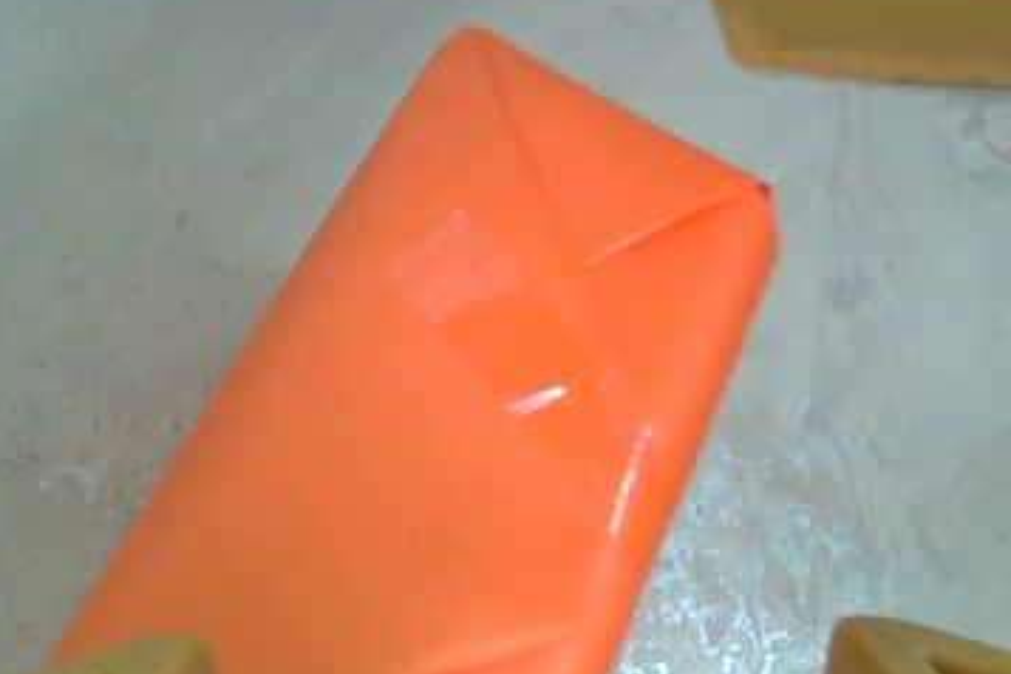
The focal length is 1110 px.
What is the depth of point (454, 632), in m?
0.153
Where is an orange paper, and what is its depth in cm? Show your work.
Location: (406, 519)
Endpoints: (192, 430), (628, 615)
Apparent span = √((628 - 192)² + (615 - 430)²) = 474 px
Actual span ≈ 7.0 cm
Depth = focal length × actual span / apparent span = 1110 × 7.0 / 474 = 16.4 cm
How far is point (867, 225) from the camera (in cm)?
42.6
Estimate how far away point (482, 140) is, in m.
0.194
